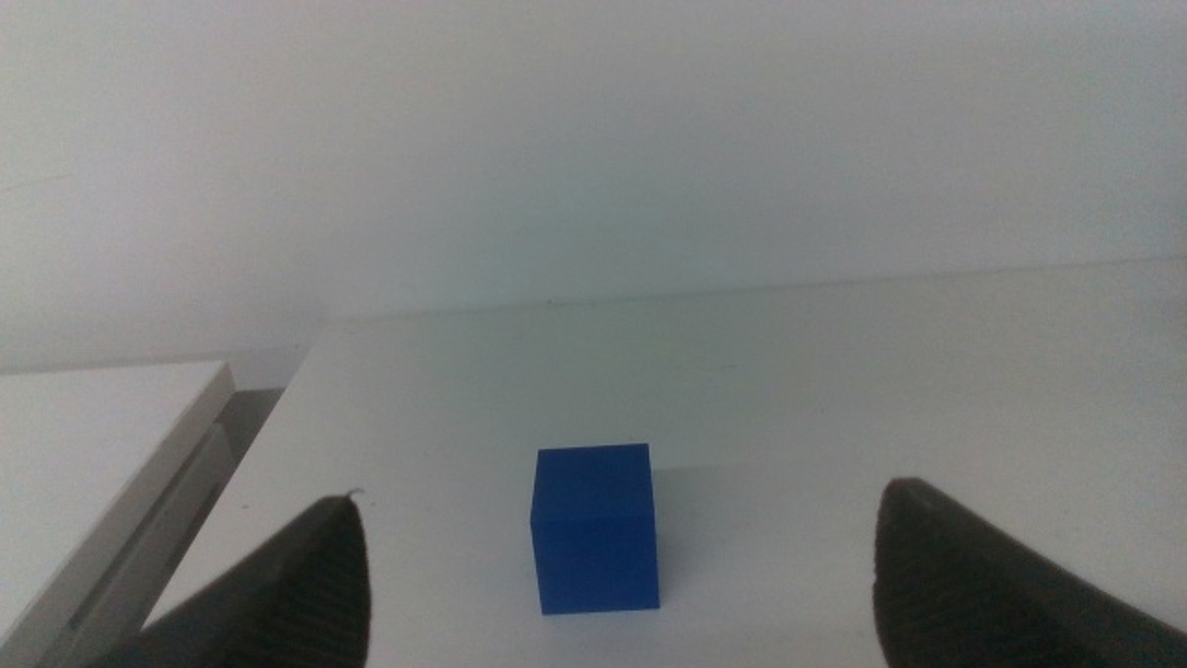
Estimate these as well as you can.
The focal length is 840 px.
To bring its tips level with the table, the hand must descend 186 millimeters.
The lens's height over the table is 268 millimeters.
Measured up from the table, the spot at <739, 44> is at 178 millimeters.
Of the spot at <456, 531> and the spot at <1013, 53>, the spot at <456, 531> is lower.
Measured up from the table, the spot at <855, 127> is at 117 millimeters.
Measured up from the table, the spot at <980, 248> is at 21 millimeters.
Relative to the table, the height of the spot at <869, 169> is 87 millimeters.
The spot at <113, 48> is 207 millimeters above the table.
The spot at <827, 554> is 0 millimeters above the table.
